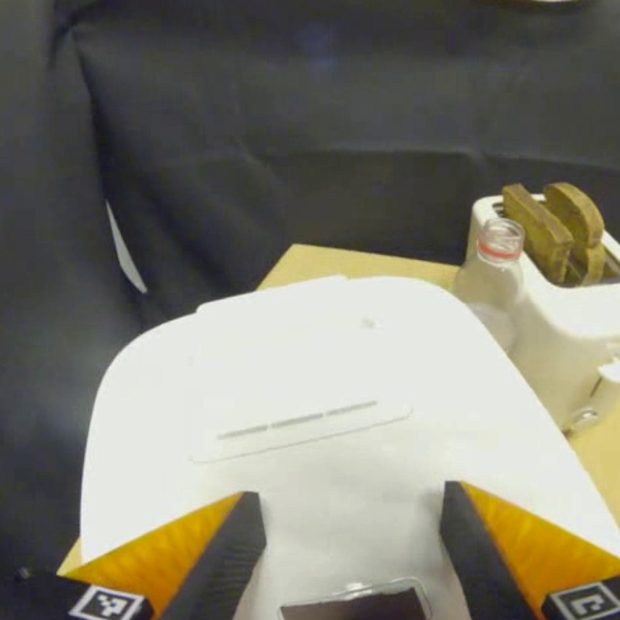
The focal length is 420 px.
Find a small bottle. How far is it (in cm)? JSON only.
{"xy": [487, 279], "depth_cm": 34.0}
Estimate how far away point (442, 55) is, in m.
0.468
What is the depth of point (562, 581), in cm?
7.9
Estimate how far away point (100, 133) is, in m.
0.643
